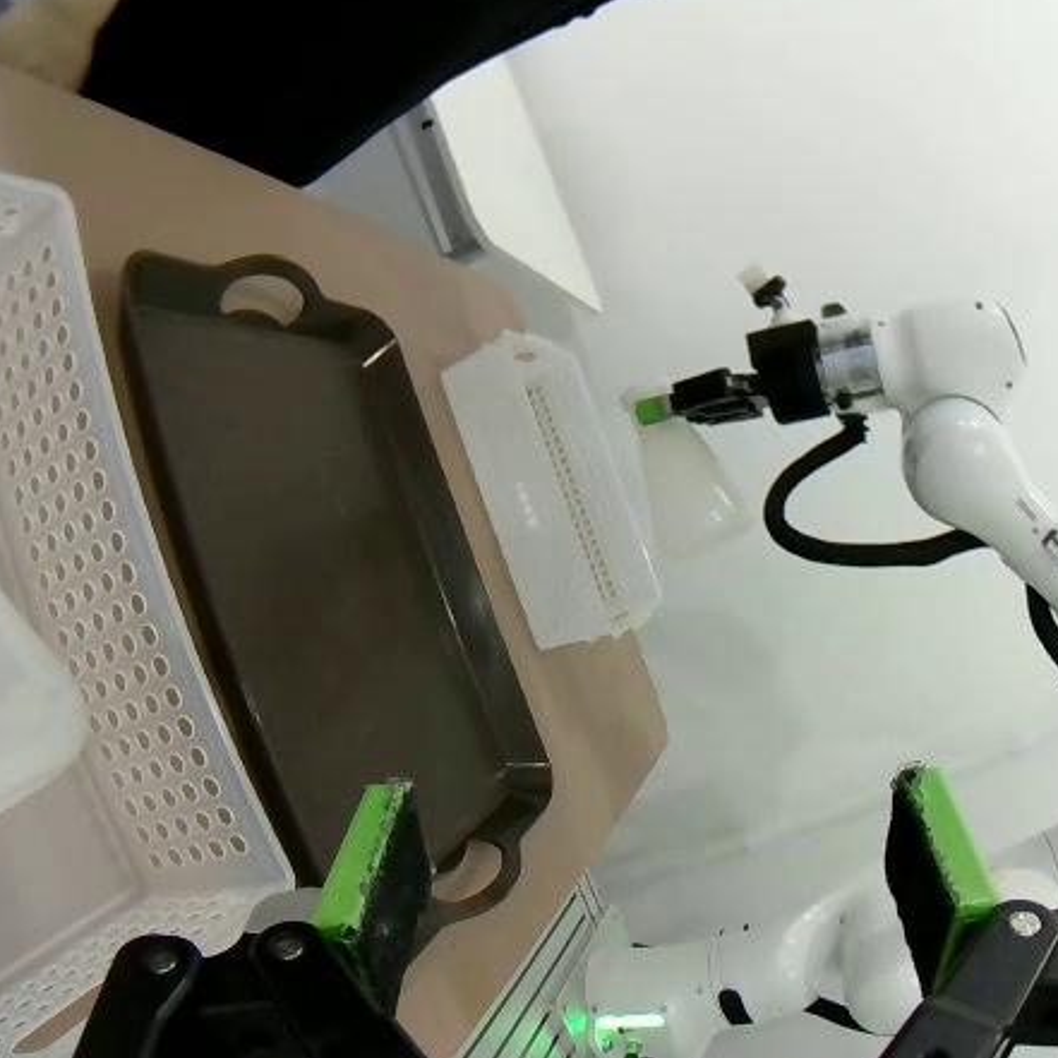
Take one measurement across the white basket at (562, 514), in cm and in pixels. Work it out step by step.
True span: about 27.1 cm
Edges: (497, 338), (605, 634)
Span in pixels = sqrt((605 - 497)^2 + (634 - 338)^2) = 315 px
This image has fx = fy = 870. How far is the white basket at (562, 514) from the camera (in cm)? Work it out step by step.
Depth = focal length * true span / span in pixels = 870 * 27.1 / 315 = 74.8 cm
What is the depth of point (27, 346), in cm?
27.4
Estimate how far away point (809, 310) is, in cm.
153.2
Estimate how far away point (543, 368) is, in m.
0.91
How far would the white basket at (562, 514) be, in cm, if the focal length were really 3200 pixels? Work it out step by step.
Depth = focal length * true span / span in pixels = 3200 * 27.1 / 315 = 275.3 cm
